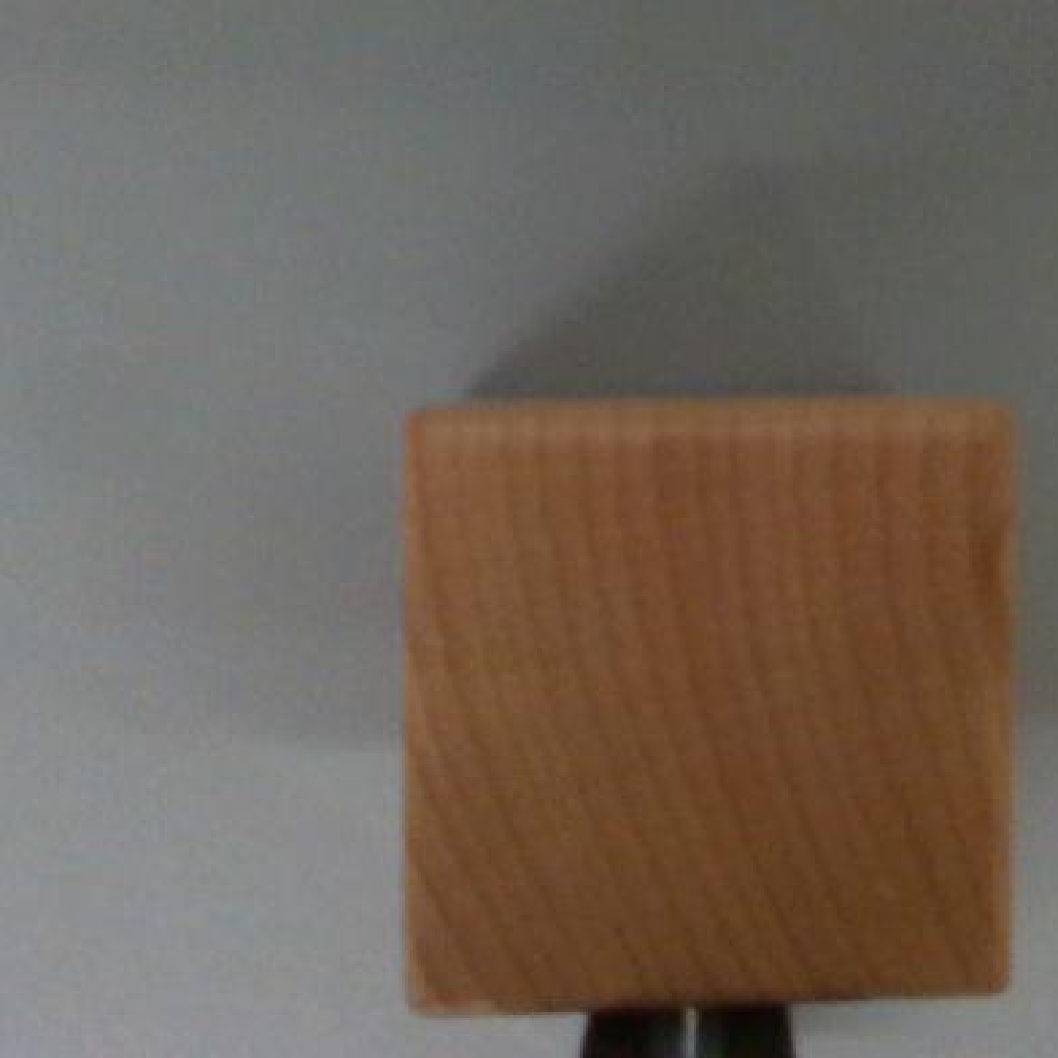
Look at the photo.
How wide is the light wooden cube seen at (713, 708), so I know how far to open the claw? roughly 4.4 cm
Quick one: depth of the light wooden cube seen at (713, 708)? roughly 11.9 cm
